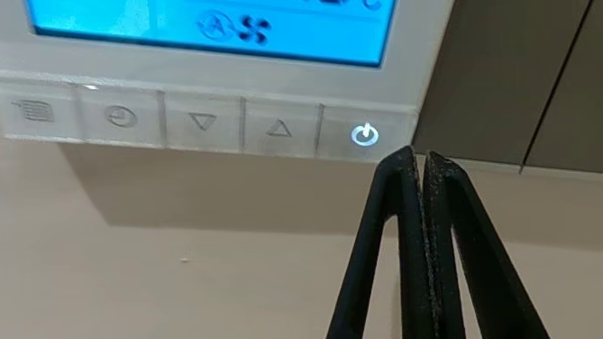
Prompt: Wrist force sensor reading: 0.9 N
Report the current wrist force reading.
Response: 0.9 N

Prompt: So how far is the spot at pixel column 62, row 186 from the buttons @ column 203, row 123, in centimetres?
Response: Close to 5.8 centimeters.

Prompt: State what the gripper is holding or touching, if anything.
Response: The gripper doesn't appear to be holding anything; its closed tips are just by the power button, and it's unclear whether they touch the panel.

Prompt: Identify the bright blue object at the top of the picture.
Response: It is the lit display screen of a control panel.

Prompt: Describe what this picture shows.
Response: A black two-fingered gripper is in front of a pale wall, near a light-coloured control panel with a lit blue screen and a row of five buttons, with dark panels at the upper right.

